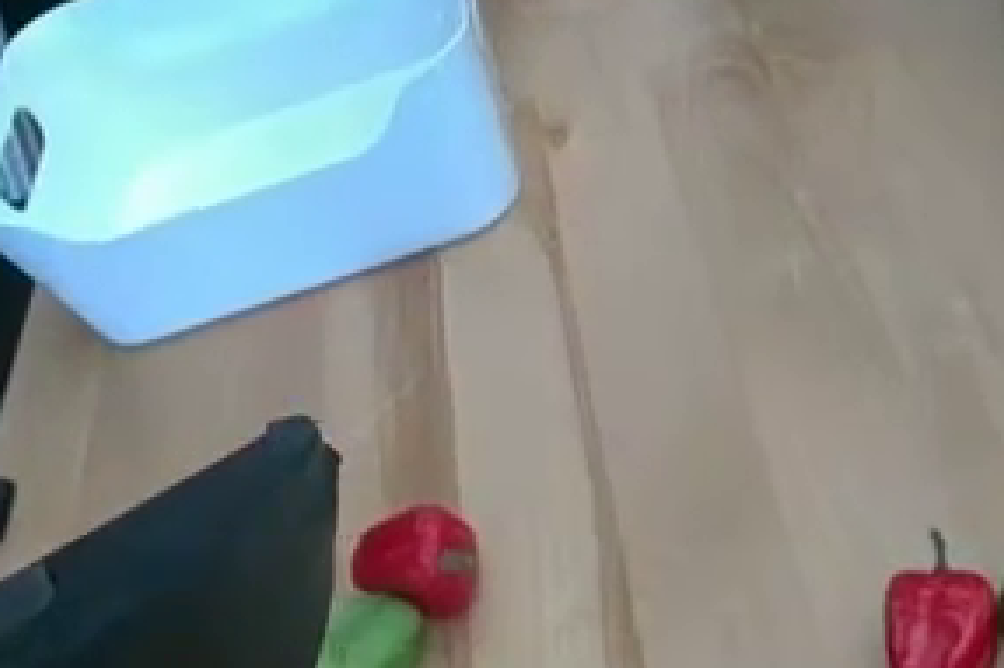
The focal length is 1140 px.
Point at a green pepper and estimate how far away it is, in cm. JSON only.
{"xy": [369, 652], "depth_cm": 30.3}
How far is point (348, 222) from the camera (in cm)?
41.4
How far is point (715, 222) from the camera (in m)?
0.404
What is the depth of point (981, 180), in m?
0.382
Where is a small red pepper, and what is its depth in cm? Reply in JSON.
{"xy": [946, 624], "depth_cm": 26.4}
